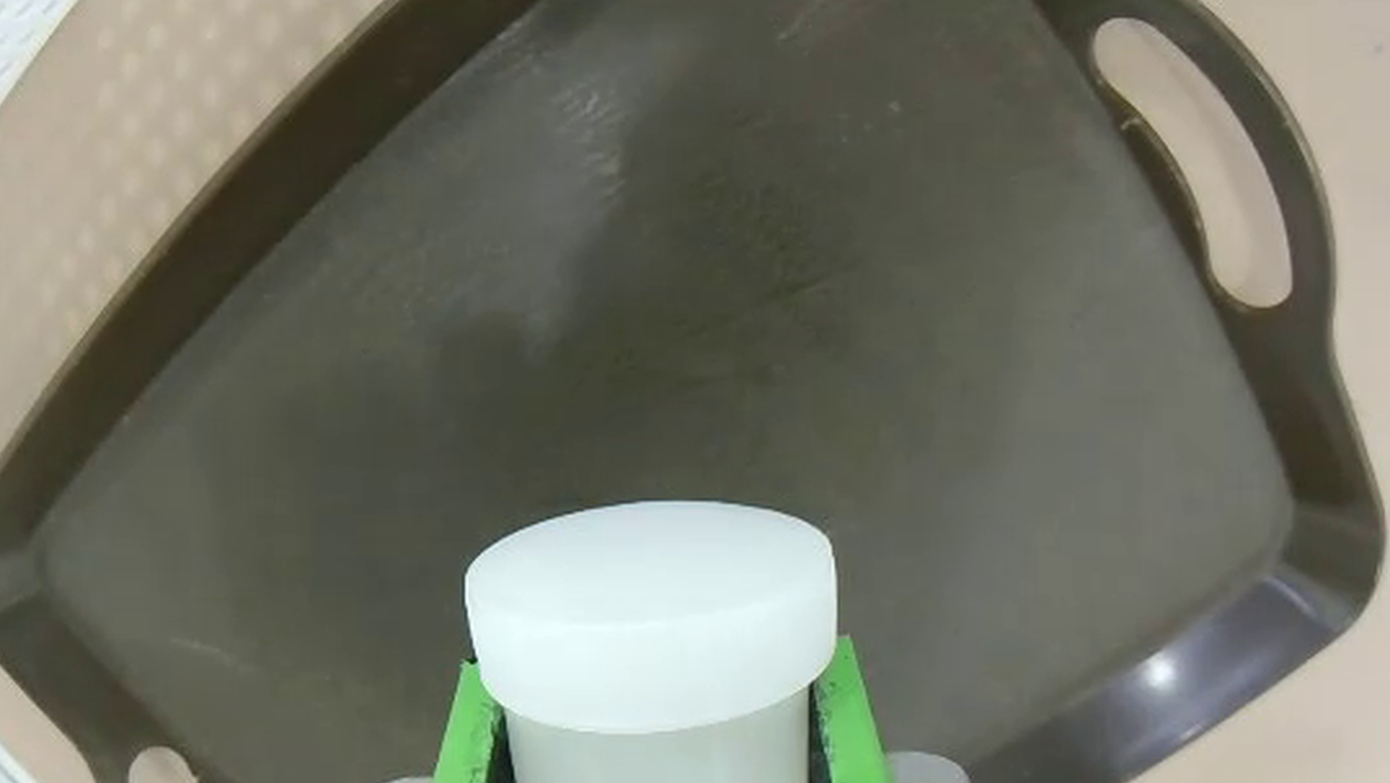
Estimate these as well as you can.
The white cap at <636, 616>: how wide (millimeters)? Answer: The white cap at <636, 616>: about 47 millimeters.
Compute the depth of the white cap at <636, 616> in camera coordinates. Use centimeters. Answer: Close to 10.9 centimeters.
